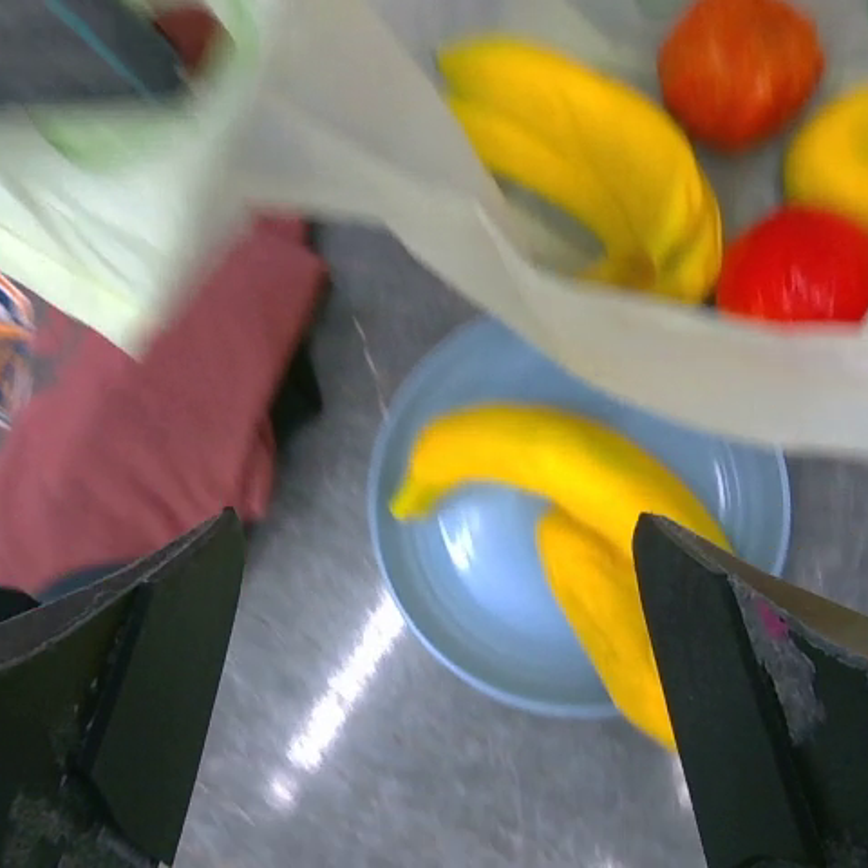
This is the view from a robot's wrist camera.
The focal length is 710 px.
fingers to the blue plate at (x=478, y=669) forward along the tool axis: 53 millimetres.
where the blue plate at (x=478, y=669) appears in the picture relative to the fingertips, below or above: Below.
